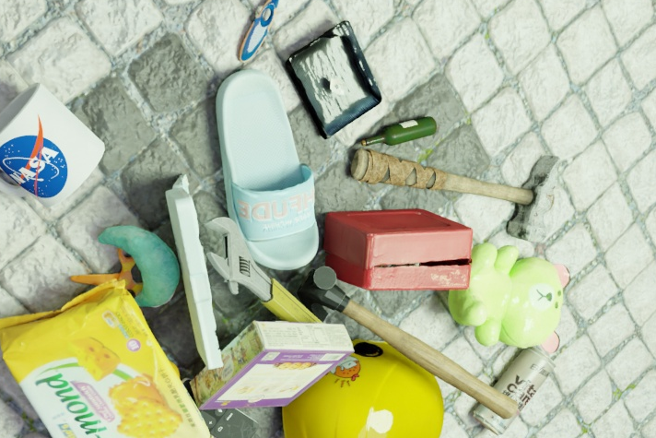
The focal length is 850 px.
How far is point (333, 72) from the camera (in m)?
1.00
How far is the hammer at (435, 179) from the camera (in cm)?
112.1
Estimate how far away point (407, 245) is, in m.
1.01
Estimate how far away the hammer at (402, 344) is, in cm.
105.2
